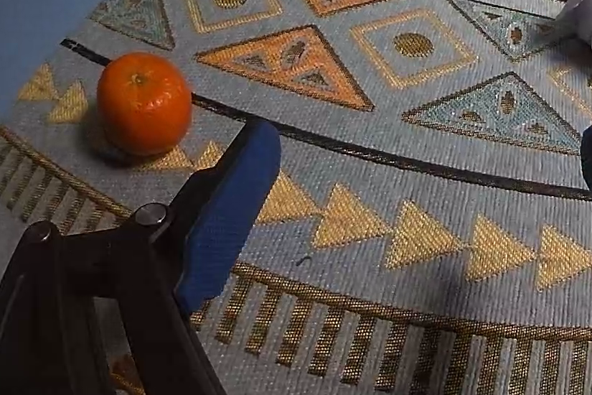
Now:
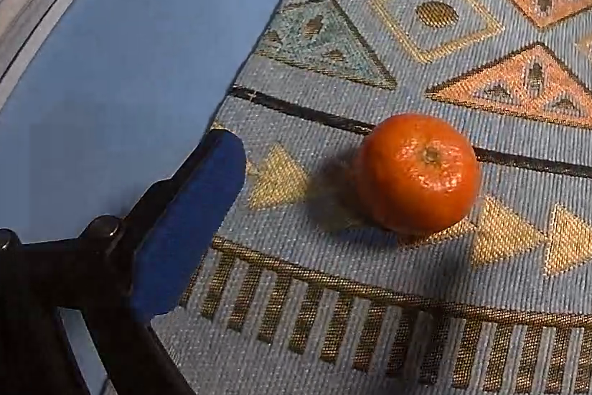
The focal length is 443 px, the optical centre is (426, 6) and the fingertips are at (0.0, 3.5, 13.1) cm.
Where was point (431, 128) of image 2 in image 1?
[153, 62]
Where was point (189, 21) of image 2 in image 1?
out of view
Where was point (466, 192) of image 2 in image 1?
[164, 118]
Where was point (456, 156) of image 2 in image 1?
[165, 86]
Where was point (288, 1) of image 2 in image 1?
out of view
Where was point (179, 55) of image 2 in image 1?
[41, 17]
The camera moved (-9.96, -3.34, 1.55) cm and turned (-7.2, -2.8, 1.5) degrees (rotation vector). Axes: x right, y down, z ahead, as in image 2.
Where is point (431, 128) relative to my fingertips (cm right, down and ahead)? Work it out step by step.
Match in image 1: (153, 62)
Lens distortion: too large to triangulate
Depth ≈ 13.6 cm
Right of the camera = (x − centre x) × depth / focal length = (431 − 426) × 13.6 / 443 = 0.2 cm
Down from the camera = (y − centre y) × depth / focal length = (128 − 6) × 13.6 / 443 = 3.7 cm
From the fingertips = (right, down, depth) − fingertips = (0.2, 3.7, 13.6) − (0.0, 3.5, 13.1) = (0.2, 0.2, 0.5) cm
Would the fingertips close on that exact spot? yes
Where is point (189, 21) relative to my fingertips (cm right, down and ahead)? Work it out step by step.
Match in image 1: out of view, so can't triangulate
Depth ≈ 19.0 cm
Right of the camera ≈ -11.3 cm
Down from the camera ≈ 0.7 cm
From the fingertips = (right, down, depth) − fingertips = (-11.3, 0.7, 19.0) − (0.0, 3.5, 13.1) = (-11.3, -2.8, 5.9) cm
Would the fingertips close on that exact spot? no
